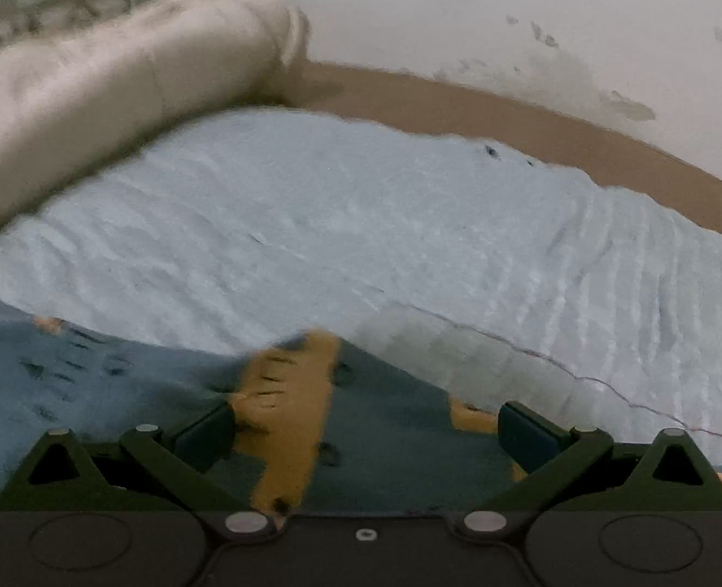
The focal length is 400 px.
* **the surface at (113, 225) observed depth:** 0.281 metres
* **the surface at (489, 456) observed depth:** 0.133 metres
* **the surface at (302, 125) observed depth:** 0.457 metres
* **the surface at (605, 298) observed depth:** 0.217 metres
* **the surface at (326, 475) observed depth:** 0.126 metres
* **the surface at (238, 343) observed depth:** 0.183 metres
